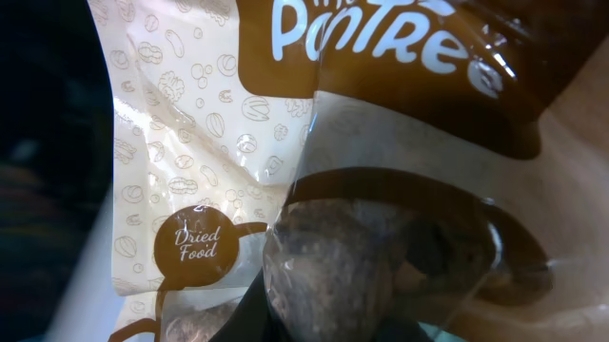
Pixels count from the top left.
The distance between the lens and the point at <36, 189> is 0.360 m.
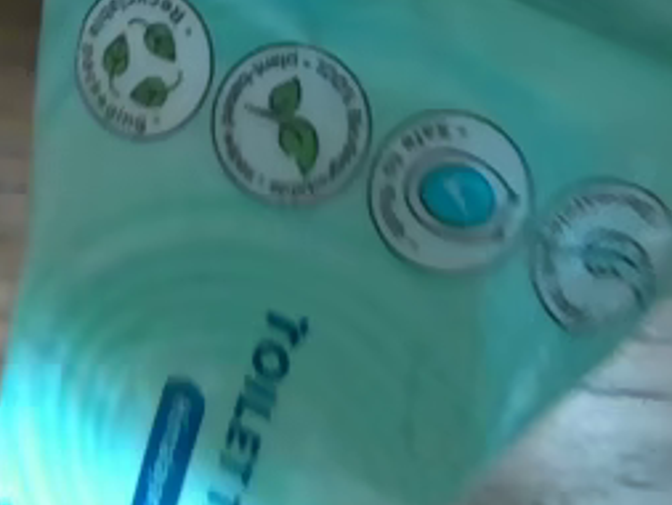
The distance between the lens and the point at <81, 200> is 0.085 m.
